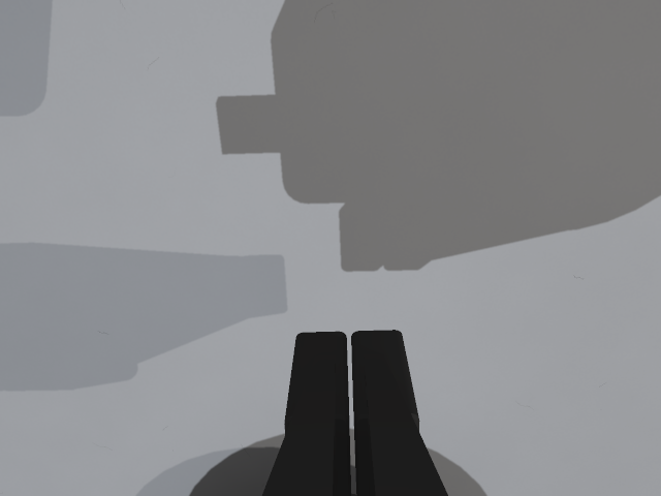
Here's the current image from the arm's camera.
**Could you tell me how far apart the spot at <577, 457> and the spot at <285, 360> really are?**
~11.3 cm

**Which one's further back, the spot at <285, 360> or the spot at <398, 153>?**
The spot at <285, 360>

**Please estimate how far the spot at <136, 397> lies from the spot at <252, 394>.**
~4.1 cm

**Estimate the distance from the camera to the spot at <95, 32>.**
~14.1 cm

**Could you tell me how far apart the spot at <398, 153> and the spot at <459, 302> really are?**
~5.3 cm

